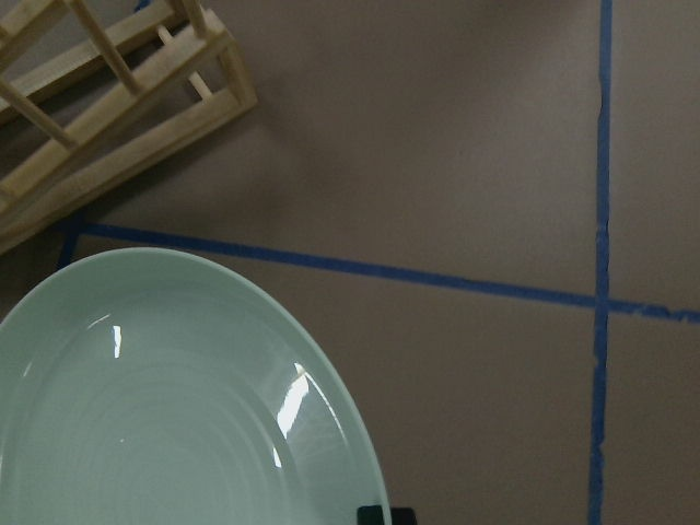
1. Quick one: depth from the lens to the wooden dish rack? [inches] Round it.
about 17 inches
